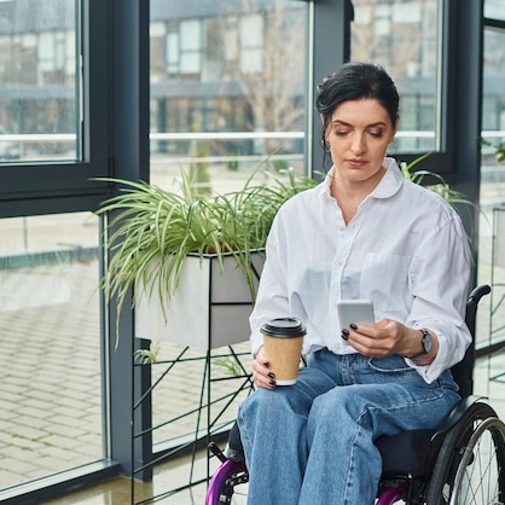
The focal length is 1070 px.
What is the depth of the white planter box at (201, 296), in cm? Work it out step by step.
Edge pixels: (135, 306), (252, 306)
True span ≈ 30.8 cm
Span in the image = 252 − 135 = 117 px
Distance = focal length × true span / span in the image = 1070 × 30.8 / 117 = 281.7 cm
